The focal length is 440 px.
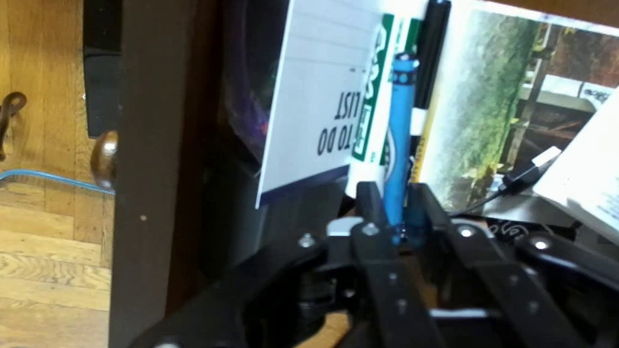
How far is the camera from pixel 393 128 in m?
0.183

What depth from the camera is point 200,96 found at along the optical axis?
15.2 centimetres

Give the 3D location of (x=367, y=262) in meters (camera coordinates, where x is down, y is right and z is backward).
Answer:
(0.021, 0.014, -0.105)

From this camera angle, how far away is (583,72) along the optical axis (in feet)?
0.662

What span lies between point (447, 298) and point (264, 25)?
0.370 ft

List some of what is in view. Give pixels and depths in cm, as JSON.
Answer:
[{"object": "green-capped marker", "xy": [383, 73], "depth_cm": 18.5}, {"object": "blue crayon", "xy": [401, 115], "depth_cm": 18.1}]

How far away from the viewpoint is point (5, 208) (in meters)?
0.822

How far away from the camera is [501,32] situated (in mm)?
193

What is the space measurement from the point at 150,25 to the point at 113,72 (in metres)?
0.549

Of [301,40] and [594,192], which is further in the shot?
[594,192]

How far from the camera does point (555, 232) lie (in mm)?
234

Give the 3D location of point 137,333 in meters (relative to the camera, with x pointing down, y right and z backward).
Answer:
(0.059, -0.064, -0.168)

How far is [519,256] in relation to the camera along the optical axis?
0.119 m

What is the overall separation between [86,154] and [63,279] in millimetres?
278

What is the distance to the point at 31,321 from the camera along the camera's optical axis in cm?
92.0

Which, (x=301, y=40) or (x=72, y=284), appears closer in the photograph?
(x=301, y=40)

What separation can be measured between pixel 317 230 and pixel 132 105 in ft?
0.337

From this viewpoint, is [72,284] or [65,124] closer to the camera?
[65,124]
